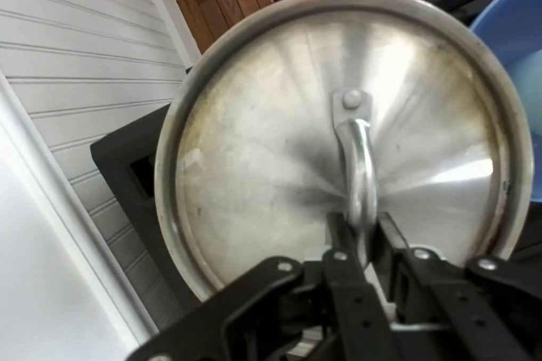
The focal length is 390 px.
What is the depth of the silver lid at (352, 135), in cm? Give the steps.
True span: about 17.6 cm
Endpoints: (155, 161), (522, 113)
Span in pixels = sqrt((522 - 155)^2 + (161 - 113)^2) = 370 px
Distance from the camera = focal length * true span / span in pixels = 390 * 17.6 / 370 = 18.6 cm
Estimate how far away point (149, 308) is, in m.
0.53
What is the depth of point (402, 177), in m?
0.18
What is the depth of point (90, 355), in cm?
43.4
